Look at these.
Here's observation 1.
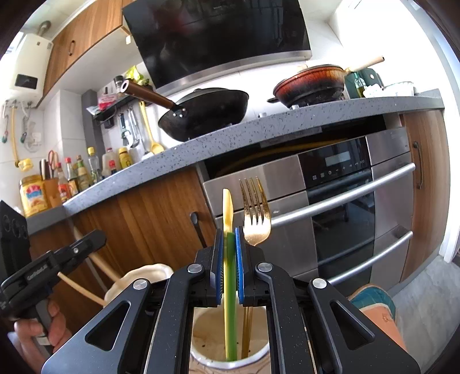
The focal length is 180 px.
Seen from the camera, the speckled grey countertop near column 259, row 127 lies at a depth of 30 cm.
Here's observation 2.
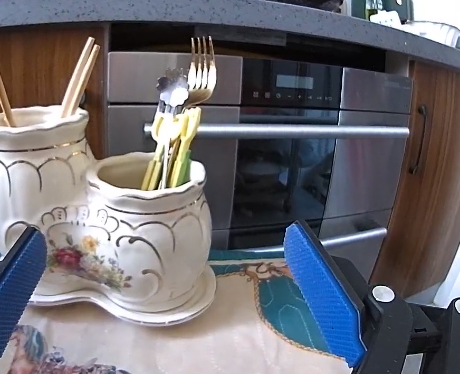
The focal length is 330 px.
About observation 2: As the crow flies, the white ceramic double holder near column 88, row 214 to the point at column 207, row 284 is 11 cm.
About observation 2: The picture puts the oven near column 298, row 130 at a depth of 48 cm.
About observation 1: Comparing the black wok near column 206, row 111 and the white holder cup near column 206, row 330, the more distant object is the black wok.
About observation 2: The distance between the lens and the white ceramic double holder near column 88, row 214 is 19 cm.
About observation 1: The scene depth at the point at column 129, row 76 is 72 cm.
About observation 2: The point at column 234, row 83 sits 47 cm from the camera.
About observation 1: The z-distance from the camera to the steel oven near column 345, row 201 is 30 cm.
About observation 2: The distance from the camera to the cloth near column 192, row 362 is 20 cm.
